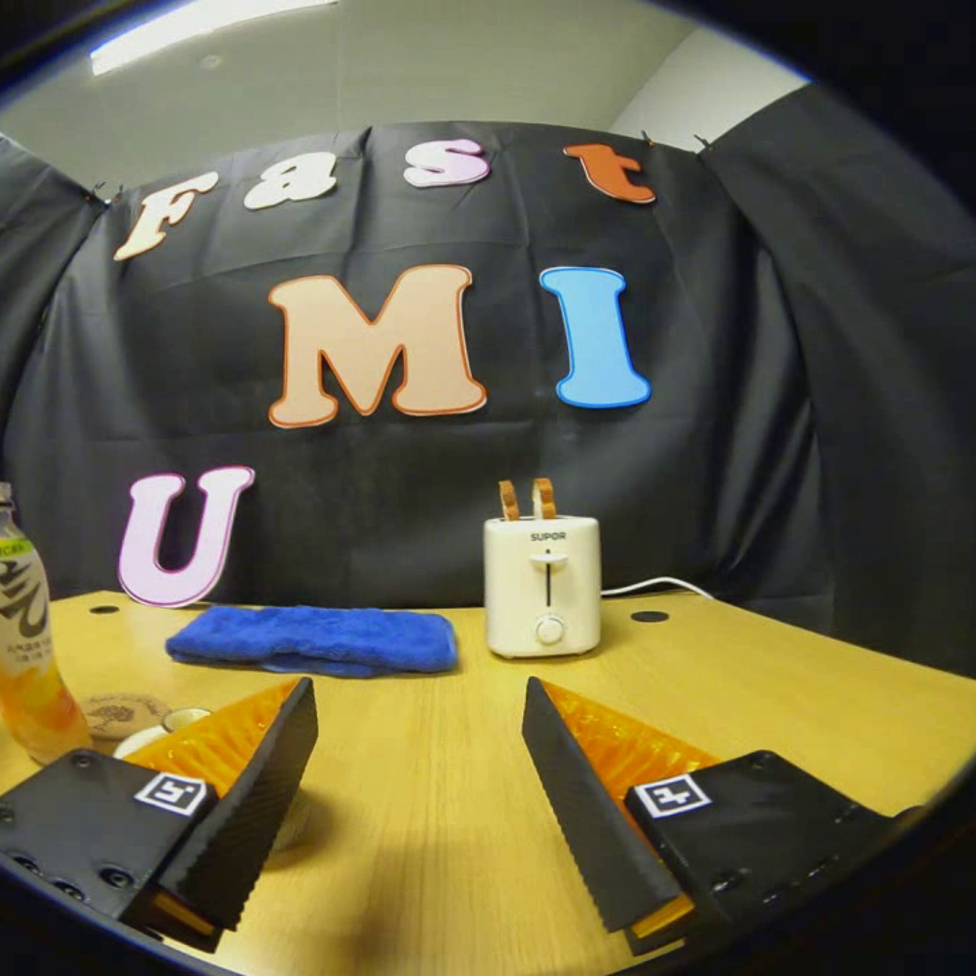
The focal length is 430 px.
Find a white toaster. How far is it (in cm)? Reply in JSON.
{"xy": [541, 584], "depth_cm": 46.2}
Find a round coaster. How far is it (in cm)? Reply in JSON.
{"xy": [126, 710], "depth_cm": 28.0}
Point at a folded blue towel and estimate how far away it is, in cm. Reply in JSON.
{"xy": [312, 637], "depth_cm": 45.5}
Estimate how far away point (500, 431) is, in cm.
73.0
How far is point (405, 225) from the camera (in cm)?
72.0
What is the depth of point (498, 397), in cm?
72.6
